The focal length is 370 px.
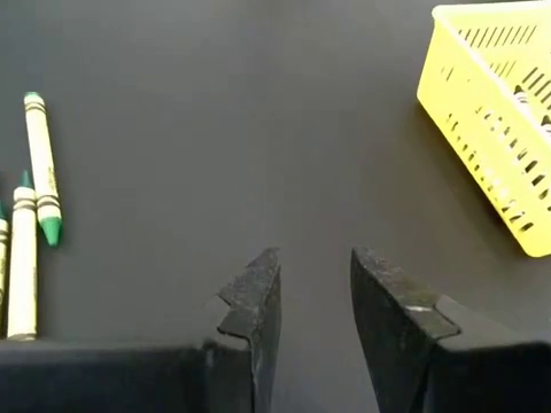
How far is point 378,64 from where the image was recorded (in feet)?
0.893

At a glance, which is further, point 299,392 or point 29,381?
point 299,392

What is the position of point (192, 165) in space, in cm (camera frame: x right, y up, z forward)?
(-4.4, 2.2, 20.2)

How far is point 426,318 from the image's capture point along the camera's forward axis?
6.4 cm

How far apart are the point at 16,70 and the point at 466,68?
25.5 centimetres

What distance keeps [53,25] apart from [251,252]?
0.672ft

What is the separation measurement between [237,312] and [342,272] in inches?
4.66

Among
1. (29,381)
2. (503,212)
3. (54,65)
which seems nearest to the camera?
(29,381)

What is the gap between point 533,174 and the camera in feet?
0.568

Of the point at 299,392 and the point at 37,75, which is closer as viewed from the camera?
the point at 299,392

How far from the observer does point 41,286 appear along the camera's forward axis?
158 mm

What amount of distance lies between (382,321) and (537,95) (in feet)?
0.877

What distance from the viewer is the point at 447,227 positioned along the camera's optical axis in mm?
204

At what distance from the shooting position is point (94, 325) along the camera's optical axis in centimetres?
15.3

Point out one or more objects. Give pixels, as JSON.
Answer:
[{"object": "yellow basket", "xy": [542, 126]}]

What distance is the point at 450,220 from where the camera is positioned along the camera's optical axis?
0.206 meters

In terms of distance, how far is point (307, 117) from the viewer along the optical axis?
233 millimetres

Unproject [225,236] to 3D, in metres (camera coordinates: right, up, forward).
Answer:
(-0.024, -0.015, 0.182)
